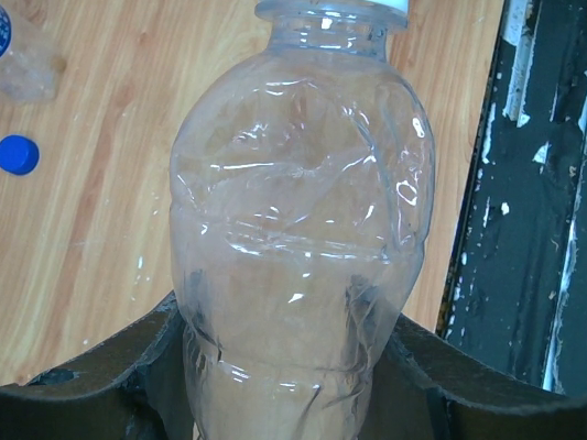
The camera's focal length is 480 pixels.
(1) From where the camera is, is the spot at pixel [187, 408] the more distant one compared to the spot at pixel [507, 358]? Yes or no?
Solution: no
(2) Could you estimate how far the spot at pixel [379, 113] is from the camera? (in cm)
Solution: From where the picture was taken, the spot at pixel [379, 113] is about 9.1 centimetres away.
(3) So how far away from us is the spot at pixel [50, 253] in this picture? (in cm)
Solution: The z-distance from the camera to the spot at pixel [50, 253] is 35.5 centimetres.
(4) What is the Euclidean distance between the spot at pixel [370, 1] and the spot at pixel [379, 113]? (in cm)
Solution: The 3D distance between the spot at pixel [370, 1] and the spot at pixel [379, 113] comes to 2.1 centimetres.
